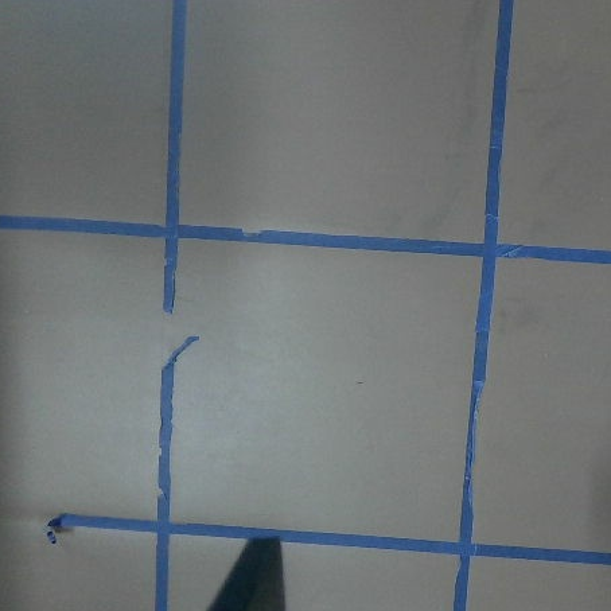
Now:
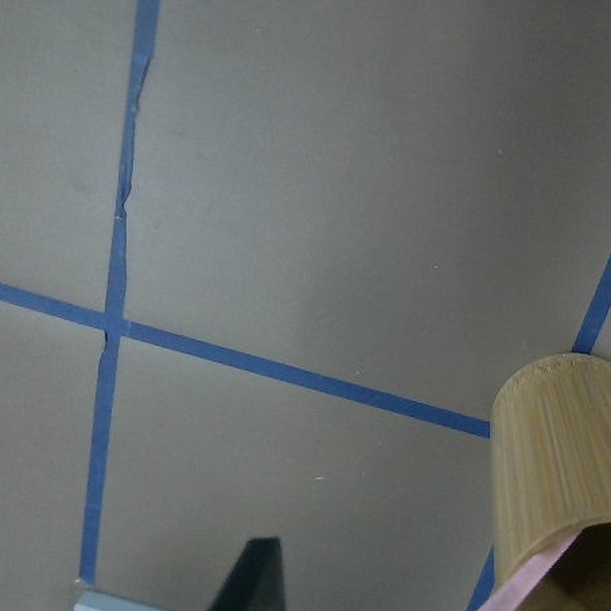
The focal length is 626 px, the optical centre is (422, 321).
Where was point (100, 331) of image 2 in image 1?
[456, 555]
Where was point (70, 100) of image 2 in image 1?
[436, 414]
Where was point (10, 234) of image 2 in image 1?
[395, 503]
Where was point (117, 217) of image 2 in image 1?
[466, 477]
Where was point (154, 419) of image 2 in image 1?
[495, 610]
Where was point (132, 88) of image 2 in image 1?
[474, 400]
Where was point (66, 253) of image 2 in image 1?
[433, 507]
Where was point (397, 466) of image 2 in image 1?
out of view
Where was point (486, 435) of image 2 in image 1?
out of view
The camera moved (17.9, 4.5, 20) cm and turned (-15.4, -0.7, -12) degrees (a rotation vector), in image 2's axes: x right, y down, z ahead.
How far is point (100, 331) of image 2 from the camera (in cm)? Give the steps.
Match in image 1: (456, 555)
Lens distortion: small
Without the rotation = (456, 555) rotated by (15.4, 0.7, 12) degrees = (432, 381)
Shift in x = 432 - 100 = 332 px
Pixels from centre = 432 - 422 = 10 px
Depth = (focal length * move right - pixels from centre * move ahead) / shift = (626 * 17.9 - 10 * 20) / 332 = (11205.4 - 200) / 332 = 11005.4 / 332 = 33.1 cm
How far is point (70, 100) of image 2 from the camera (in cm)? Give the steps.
Match in image 1: (436, 414)
Lens distortion: small
Without the rotation = (436, 414) rotated by (15.4, 0.7, 12) degrees = (442, 248)
Shift in x = 442 - 70 = 372 px
Pixels from centre = 442 - 422 = 20 px
Depth = (focal length * move right - pixels from centre * move ahead) / shift = (626 * 17.9 - 20 * 20) / 372 = (11205.4 - 400) / 372 = 10805.4 / 372 = 29.0 cm
